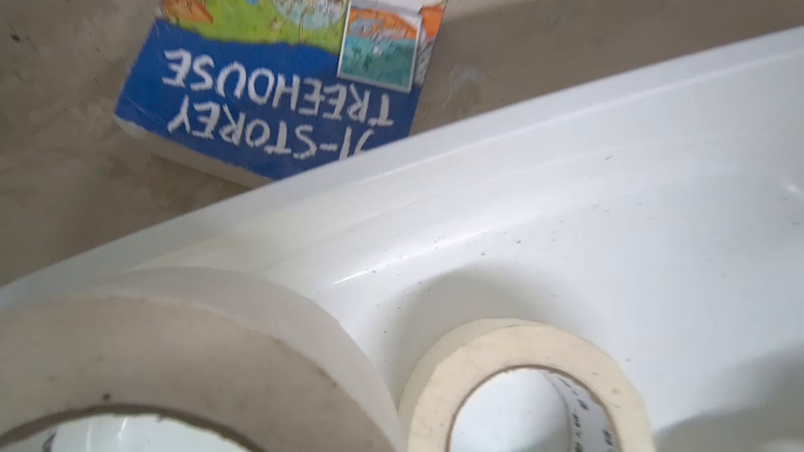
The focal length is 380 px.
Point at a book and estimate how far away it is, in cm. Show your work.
Pixel: (283, 59)
Edge pixels: (132, 65), (427, 65)
Size in pixels = 427 - 132 = 295 px
Actual size ≈ 13.3 cm
Depth = focal length * actual size / size in pixels = 380 * 13.3 / 295 = 17.1 cm
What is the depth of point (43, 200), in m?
0.194
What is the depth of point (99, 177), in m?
0.196
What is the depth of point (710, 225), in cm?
20.8
